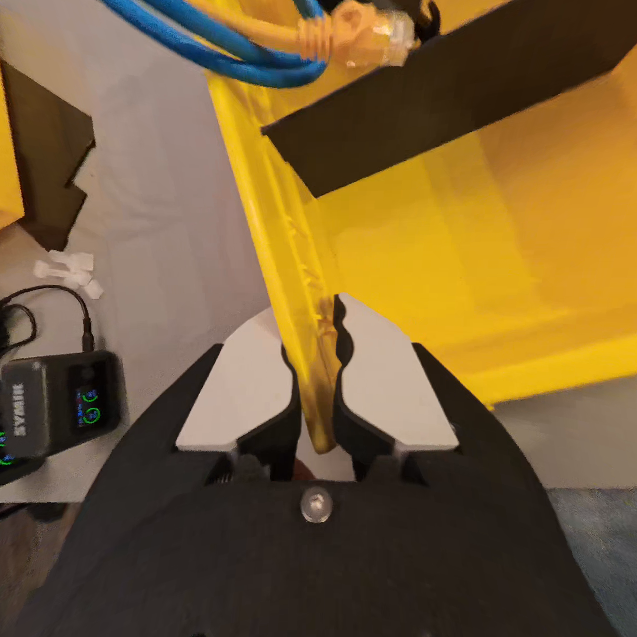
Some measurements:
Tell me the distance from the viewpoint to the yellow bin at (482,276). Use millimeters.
166 millimeters

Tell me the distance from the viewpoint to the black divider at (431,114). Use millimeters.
141 millimeters

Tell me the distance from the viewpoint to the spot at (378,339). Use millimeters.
95 millimeters

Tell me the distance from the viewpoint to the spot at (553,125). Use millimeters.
157 millimeters

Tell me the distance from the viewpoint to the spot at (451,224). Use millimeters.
170 millimeters

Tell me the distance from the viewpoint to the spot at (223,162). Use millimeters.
217 millimeters

